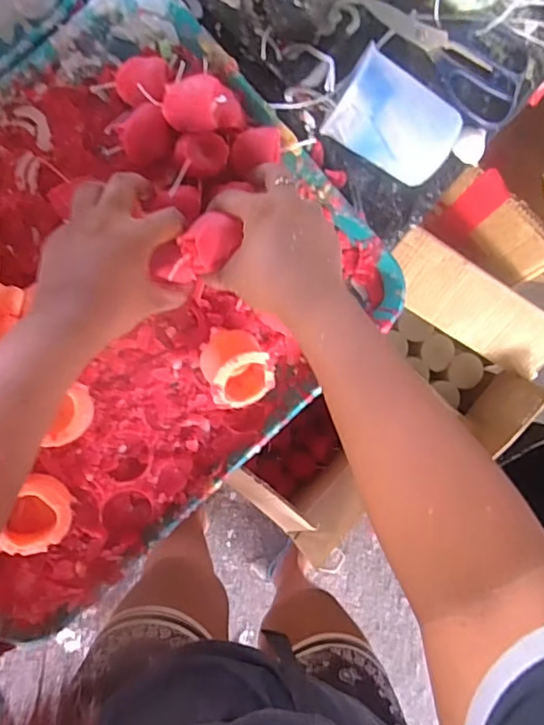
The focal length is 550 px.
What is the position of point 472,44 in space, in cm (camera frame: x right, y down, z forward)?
(17.6, -28.0, 48.2)

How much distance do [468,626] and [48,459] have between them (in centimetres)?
32.8

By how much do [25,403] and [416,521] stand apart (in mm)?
232

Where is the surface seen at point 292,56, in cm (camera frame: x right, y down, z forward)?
(1.7, -26.0, 46.4)

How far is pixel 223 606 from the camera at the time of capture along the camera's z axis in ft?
2.491

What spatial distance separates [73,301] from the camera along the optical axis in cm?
34.7

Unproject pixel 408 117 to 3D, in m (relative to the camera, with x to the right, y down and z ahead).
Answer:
(0.105, -0.189, 0.420)

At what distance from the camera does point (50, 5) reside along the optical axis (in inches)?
16.86

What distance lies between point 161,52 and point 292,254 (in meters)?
0.221

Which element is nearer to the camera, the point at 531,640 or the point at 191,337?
the point at 531,640

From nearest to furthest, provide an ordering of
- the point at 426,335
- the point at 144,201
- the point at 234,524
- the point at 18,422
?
the point at 18,422 → the point at 144,201 → the point at 426,335 → the point at 234,524

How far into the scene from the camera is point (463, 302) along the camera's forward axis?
75.7 centimetres

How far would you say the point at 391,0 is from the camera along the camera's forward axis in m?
0.470

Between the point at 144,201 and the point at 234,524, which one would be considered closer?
the point at 144,201

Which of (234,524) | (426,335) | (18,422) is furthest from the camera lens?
(234,524)

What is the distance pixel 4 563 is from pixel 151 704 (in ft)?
0.549

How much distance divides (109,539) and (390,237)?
35.5 cm

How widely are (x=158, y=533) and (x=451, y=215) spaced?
0.591 metres

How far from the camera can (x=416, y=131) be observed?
0.428m

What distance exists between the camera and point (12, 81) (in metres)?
0.419

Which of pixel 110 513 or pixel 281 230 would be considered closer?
pixel 281 230

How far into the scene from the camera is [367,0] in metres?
0.459

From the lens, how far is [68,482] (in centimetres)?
44.2
